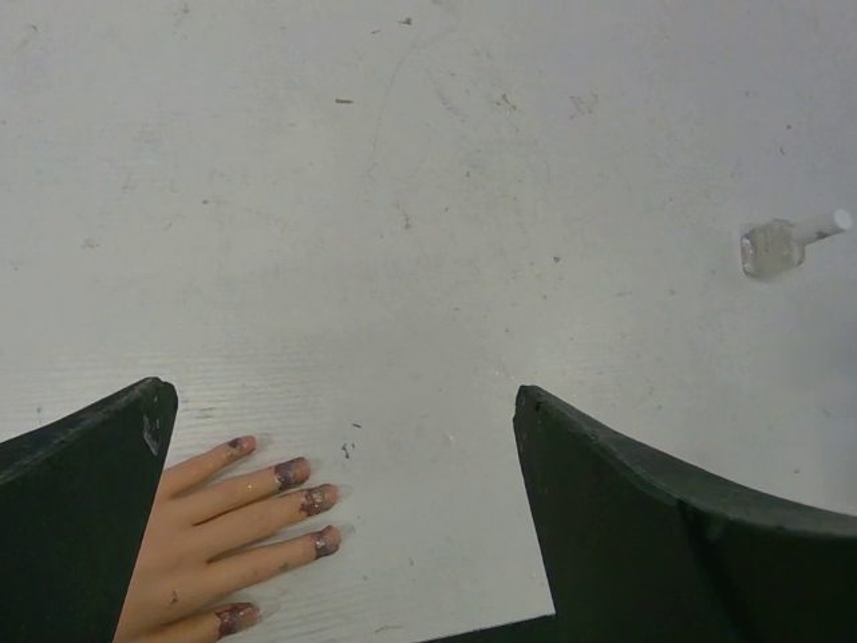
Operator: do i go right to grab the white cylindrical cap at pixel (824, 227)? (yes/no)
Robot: Yes.
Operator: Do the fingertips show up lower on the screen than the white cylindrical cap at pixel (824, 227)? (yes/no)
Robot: Yes.
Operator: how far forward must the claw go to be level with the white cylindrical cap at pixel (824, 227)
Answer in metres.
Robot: Roughly 0.234 m.
